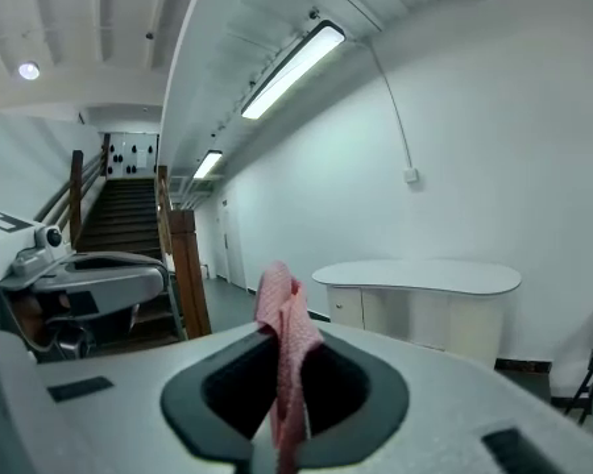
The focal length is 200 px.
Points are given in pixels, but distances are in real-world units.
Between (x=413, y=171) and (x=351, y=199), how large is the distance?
59.1 cm

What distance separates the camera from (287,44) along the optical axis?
4.102ft

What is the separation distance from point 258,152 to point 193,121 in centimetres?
105.0

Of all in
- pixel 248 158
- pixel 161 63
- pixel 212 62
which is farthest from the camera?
pixel 161 63

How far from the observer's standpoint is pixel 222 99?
1874mm

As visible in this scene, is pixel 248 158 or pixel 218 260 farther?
pixel 218 260

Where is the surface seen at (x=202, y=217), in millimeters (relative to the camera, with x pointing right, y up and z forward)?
(-2718, 530, 5328)

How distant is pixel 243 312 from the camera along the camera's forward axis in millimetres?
2731

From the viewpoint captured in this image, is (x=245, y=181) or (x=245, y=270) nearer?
(x=245, y=181)

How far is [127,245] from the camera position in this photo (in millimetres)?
2198

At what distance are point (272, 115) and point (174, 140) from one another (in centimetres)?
136.1

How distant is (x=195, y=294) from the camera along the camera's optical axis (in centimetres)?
121.3

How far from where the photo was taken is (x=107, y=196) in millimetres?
3061

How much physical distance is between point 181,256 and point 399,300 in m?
1.63

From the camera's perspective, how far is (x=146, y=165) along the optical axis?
18.835ft

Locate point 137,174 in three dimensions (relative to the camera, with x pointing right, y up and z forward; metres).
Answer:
(-5.617, 2.139, 5.593)

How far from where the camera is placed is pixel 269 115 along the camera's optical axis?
2396 millimetres

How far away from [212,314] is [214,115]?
280.8cm

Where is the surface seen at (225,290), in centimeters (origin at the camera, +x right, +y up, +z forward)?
(-148.1, -114.5, 399.1)

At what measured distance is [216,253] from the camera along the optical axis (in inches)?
198.44

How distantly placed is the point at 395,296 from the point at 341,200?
0.95 metres

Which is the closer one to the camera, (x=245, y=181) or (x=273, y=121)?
(x=273, y=121)

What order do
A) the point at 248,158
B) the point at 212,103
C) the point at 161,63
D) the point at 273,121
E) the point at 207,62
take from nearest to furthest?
the point at 207,62
the point at 212,103
the point at 273,121
the point at 248,158
the point at 161,63
